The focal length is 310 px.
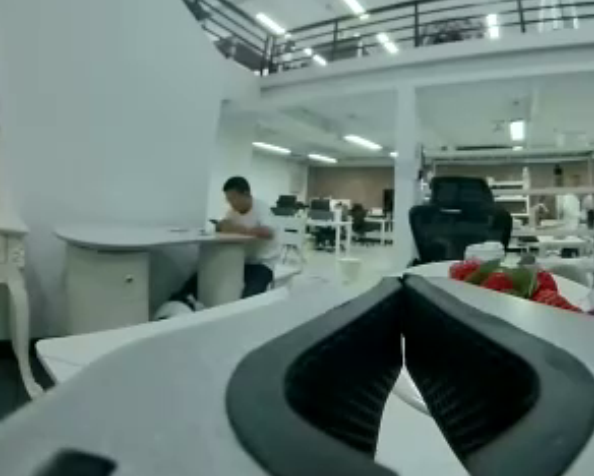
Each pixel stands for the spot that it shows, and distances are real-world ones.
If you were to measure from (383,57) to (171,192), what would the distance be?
282.6 centimetres

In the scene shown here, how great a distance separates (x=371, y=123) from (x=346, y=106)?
3.517ft

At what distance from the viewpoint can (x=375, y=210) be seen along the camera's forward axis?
23.281 feet

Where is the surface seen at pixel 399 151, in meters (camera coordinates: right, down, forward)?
(1.130, -0.935, 3.224)

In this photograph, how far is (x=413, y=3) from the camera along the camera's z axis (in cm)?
306.7

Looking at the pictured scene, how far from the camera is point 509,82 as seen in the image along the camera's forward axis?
2597 mm

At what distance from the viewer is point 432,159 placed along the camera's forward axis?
334.3cm

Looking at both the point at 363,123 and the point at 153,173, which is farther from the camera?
the point at 363,123

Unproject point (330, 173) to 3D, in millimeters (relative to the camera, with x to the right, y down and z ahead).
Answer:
(808, -1575, 7685)

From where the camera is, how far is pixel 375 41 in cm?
379.7

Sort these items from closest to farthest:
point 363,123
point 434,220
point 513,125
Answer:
point 434,220, point 513,125, point 363,123

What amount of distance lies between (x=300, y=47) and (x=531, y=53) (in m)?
3.652

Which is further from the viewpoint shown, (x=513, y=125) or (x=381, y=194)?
(x=381, y=194)

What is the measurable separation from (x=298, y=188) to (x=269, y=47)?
3.809 metres

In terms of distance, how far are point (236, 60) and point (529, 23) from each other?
176.20 inches

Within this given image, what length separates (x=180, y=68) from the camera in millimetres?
2031

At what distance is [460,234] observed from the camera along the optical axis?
134.3 cm

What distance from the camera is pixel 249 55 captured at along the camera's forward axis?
4.709m

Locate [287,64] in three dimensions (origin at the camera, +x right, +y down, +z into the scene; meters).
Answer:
(-0.286, -2.844, 4.680)

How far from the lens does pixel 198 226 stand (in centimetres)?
240.8

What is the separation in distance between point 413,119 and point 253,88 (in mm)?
2781

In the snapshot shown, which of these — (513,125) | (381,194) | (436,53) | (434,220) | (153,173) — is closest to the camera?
(434,220)

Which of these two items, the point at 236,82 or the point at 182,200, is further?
the point at 236,82
